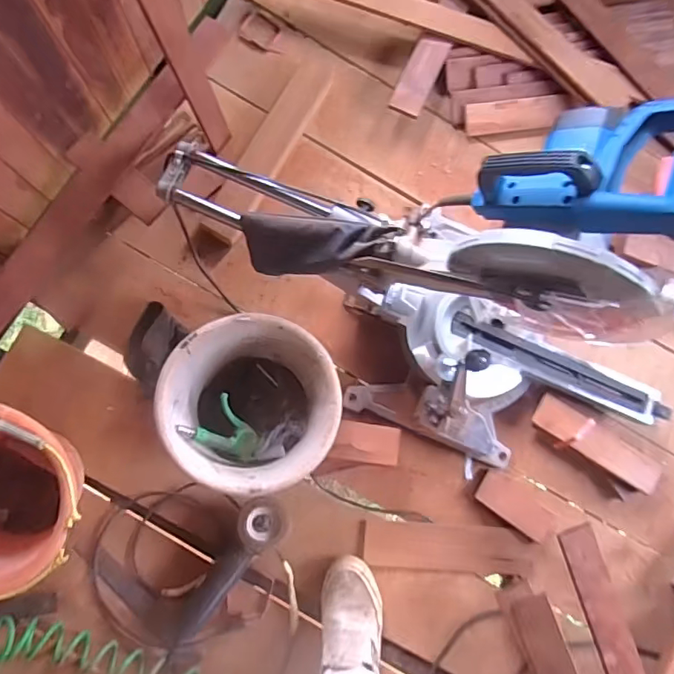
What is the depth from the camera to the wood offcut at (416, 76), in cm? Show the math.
Opposite edges: (438, 38), (402, 113)
Physical size across the view ≈ 17.6 cm
Apparent size = sqrt((438 - 402)^2 + (113 - 38)^2) = 83 px
Focal length ≈ 510 px
Depth = focal length * physical size / apparent size = 510 * 17.6 / 83 = 108.1 cm
